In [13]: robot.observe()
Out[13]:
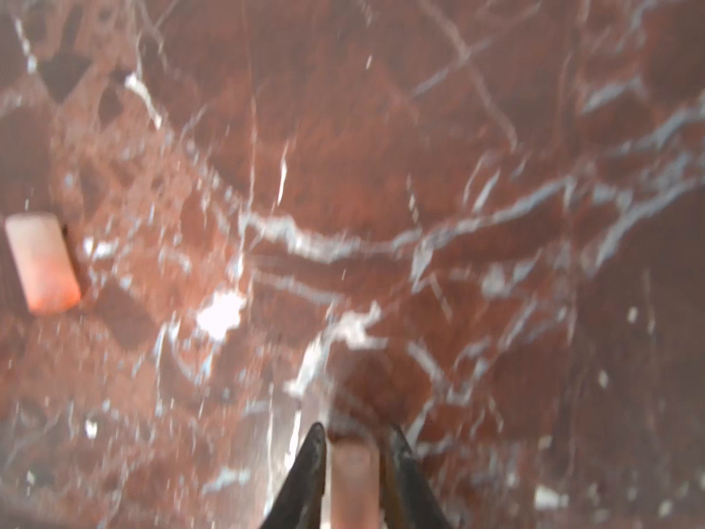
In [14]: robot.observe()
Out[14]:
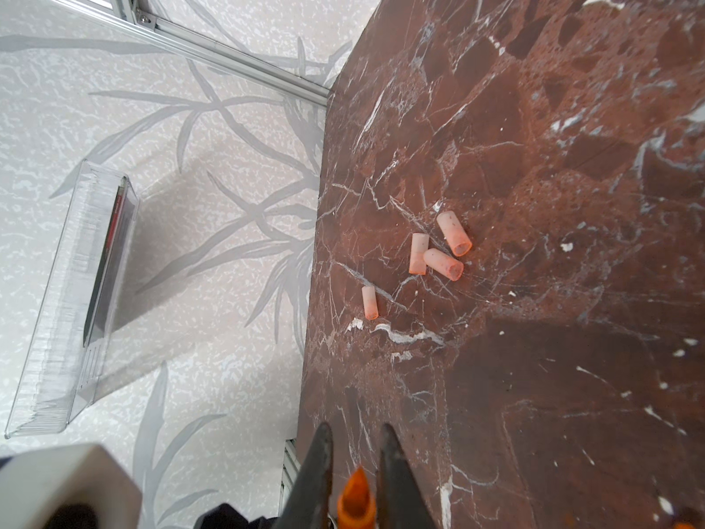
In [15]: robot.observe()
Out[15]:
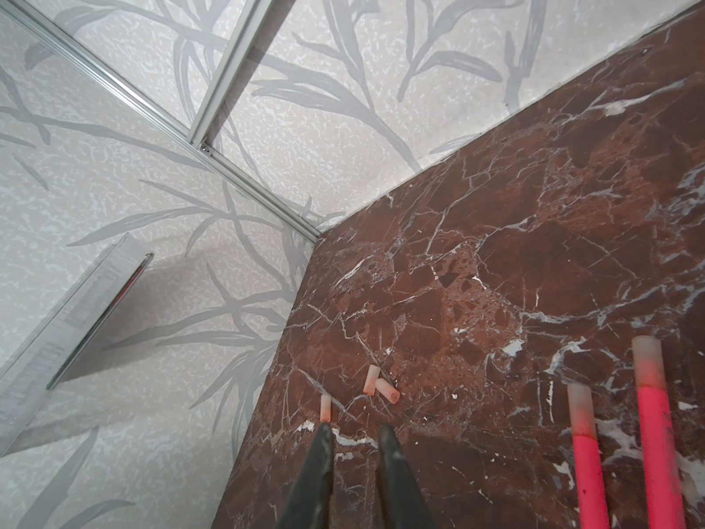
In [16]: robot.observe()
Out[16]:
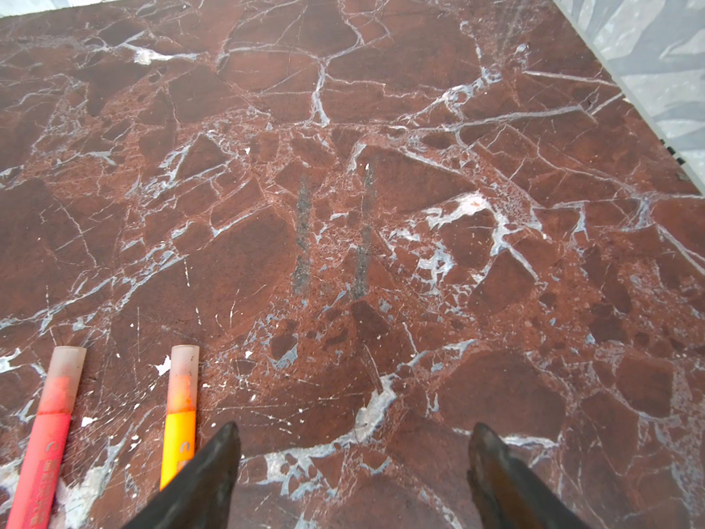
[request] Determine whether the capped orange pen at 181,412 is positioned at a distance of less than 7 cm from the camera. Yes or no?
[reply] no
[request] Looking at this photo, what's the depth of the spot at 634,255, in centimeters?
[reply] roughly 21.3 cm
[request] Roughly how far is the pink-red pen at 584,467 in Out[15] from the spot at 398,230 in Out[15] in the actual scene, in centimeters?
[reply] roughly 41.9 cm
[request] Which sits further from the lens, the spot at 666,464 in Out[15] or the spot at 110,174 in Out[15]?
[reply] the spot at 110,174 in Out[15]
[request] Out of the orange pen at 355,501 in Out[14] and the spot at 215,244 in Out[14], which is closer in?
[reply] the orange pen at 355,501 in Out[14]
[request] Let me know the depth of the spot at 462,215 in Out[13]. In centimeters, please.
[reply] roughly 9.5 cm
